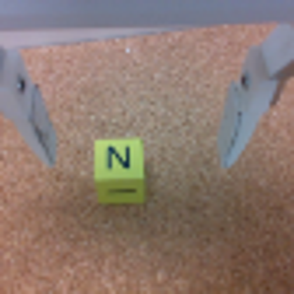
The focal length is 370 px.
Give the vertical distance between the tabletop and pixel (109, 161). around 36 mm
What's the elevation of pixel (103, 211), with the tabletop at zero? around 0 mm
